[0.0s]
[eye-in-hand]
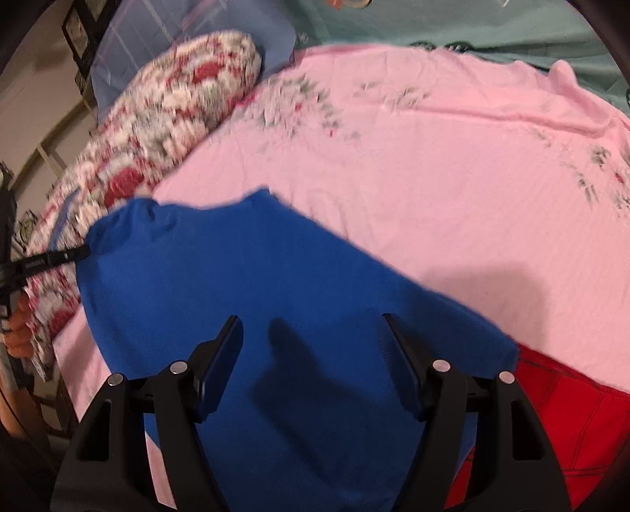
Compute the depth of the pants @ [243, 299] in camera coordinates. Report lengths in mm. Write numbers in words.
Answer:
one hundred sixty millimetres
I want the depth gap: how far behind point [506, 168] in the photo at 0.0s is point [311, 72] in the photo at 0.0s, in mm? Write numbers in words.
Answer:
one hundred ninety-five millimetres
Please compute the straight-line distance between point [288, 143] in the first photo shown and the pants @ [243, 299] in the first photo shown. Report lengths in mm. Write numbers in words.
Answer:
one hundred ninety-three millimetres
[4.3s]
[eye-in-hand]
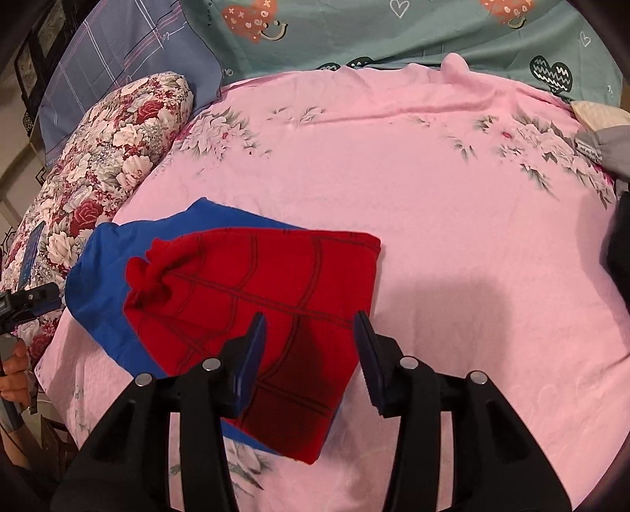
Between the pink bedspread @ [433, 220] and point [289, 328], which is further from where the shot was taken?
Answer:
the pink bedspread @ [433, 220]
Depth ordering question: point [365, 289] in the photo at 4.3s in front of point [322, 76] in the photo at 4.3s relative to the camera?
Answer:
yes
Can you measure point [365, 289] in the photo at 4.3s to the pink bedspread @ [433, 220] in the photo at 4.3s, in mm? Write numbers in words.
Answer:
ninety-four millimetres
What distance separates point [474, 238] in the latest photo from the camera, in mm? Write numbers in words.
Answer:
one hundred seventy-one millimetres
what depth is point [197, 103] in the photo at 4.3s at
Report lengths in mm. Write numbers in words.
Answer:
four hundred eighty-two millimetres
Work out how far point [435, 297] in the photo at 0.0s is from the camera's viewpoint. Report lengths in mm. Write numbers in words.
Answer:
one hundred twenty millimetres
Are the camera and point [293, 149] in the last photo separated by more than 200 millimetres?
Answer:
yes
